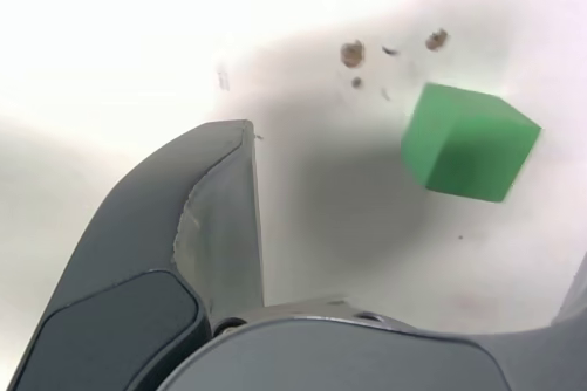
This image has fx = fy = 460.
Question: How wide is the green cube where the fingers would close on it? Use millimetres.
Answer: About 54 millimetres.

